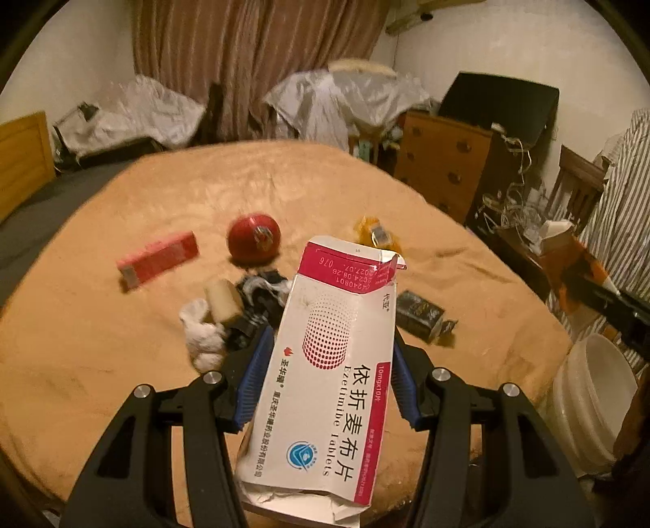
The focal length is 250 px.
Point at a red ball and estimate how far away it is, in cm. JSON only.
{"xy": [254, 235], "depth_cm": 31.8}
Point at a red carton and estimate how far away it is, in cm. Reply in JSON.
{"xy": [170, 252], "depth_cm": 30.7}
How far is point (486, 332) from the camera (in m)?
0.283
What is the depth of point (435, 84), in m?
1.607
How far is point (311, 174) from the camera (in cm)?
75.4
